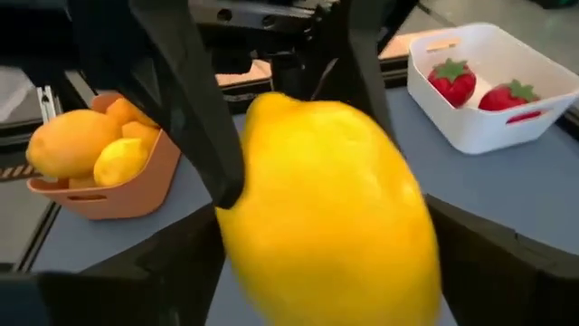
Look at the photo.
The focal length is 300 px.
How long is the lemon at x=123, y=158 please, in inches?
2.6 inches
